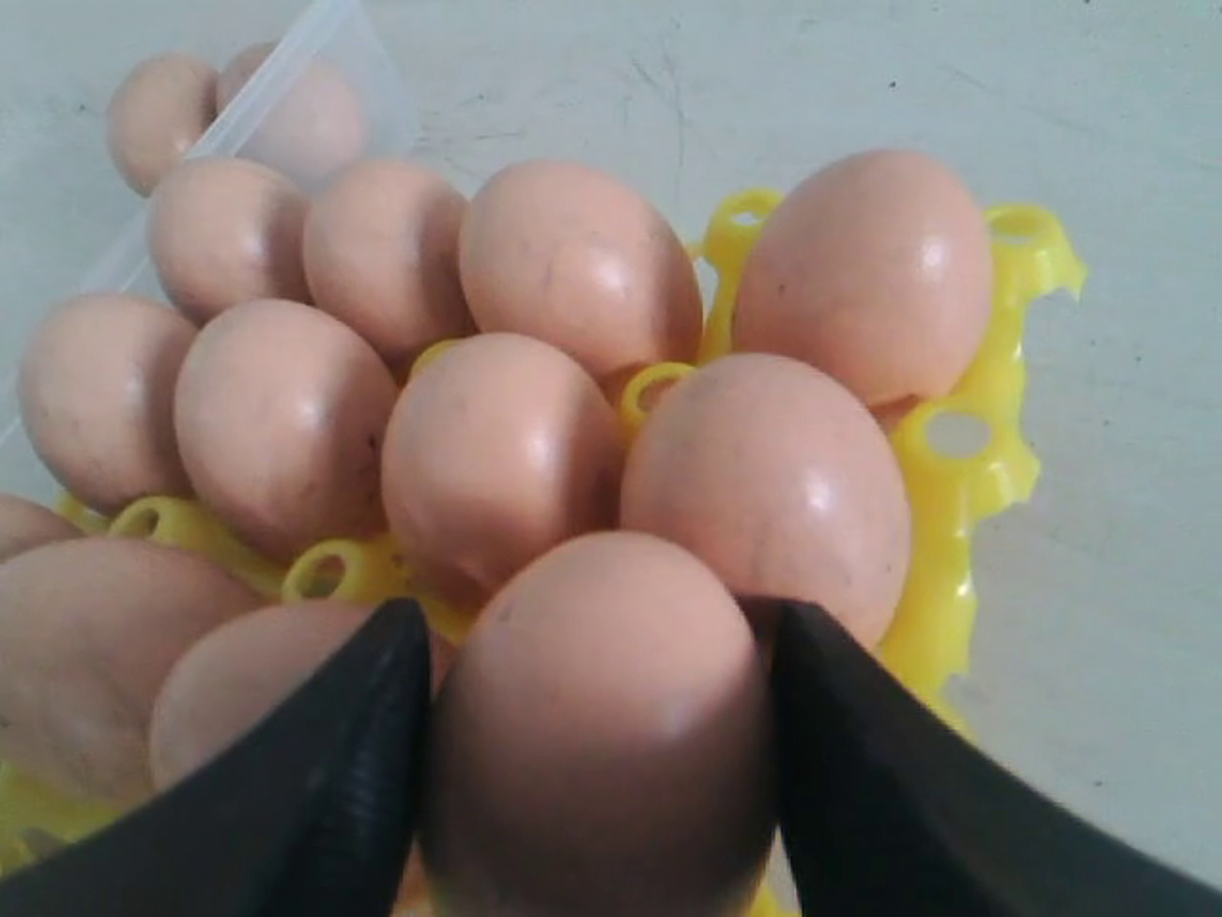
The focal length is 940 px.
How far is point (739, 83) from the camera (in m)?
0.297
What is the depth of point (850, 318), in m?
0.151
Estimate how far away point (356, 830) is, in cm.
8.7
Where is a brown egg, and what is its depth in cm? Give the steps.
Position in the image: (104, 358)
Edge pixels: (102, 512), (107, 295)
Span in pixels = √((107 − 102)² + (512 − 295)²) = 217 px
Actual span ≈ 4.6 cm
Distance = focal length × actual span ÷ span in pixels = 940 × 4.6 ÷ 217 = 19.9 cm
